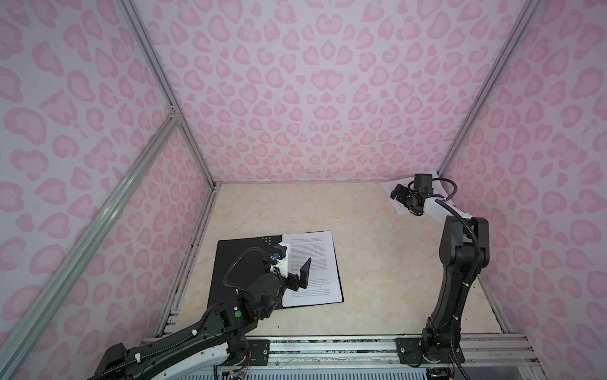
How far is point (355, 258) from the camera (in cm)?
96.4
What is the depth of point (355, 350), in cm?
76.1
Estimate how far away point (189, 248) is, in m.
1.047
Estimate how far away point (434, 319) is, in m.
0.666
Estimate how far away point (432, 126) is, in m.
1.036
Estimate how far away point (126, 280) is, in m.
0.719
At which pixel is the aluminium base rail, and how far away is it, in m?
(476, 350), 0.762 m
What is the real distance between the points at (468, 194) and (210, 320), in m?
1.101
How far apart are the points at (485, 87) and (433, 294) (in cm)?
79.3
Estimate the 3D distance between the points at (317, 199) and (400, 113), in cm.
52.4
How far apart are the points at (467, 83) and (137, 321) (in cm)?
142.2
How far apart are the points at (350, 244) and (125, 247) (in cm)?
78.8
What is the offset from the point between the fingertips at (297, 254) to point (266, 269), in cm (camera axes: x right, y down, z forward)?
-8.1, 2.5, -7.0
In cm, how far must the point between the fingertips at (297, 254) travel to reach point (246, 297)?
21.1
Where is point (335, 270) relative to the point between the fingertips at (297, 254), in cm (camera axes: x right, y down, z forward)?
13.8, 10.1, 17.4
